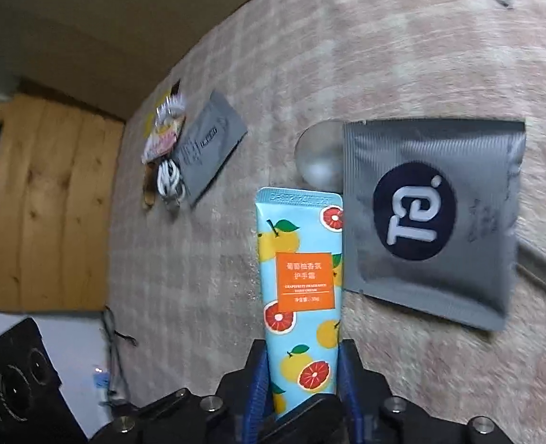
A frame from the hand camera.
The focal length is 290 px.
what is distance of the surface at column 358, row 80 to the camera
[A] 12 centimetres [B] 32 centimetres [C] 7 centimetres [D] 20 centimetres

A

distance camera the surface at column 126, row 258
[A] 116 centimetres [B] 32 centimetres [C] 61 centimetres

B

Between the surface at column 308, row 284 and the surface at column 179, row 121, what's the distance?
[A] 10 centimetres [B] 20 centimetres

B

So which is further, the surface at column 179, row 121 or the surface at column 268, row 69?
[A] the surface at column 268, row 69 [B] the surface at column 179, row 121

B

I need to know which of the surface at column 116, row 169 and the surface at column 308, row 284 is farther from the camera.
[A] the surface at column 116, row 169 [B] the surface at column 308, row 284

A

